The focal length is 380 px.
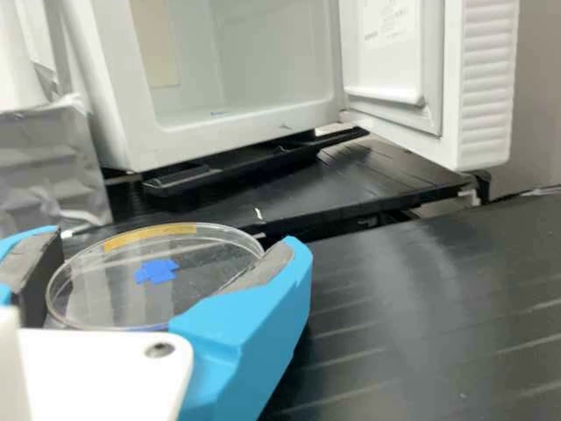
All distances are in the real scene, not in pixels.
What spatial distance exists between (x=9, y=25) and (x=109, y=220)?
7.01 inches

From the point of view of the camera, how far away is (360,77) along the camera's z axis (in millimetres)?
468

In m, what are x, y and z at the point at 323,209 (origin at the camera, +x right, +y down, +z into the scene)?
(0.034, -0.001, 0.328)

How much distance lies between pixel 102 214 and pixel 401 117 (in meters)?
0.290

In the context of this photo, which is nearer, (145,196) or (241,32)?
(145,196)

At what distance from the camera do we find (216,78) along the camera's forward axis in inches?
27.34

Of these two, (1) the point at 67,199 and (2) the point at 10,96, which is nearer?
(2) the point at 10,96

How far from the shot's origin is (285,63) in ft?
1.912

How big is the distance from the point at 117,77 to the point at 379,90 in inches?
9.87

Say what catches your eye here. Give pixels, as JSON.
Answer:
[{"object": "clear dish", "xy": [115, 290]}, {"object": "yellow strip", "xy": [150, 235]}]

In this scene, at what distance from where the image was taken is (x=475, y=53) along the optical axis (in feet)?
0.799

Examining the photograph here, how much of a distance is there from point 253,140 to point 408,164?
18.1 cm

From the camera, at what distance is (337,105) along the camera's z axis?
548 mm

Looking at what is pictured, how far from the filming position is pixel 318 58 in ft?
1.764

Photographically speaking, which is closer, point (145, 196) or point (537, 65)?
point (537, 65)

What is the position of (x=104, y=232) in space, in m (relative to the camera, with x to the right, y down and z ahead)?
(-0.163, 0.021, 0.349)

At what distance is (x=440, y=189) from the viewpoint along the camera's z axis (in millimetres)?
366

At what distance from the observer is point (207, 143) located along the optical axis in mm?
418
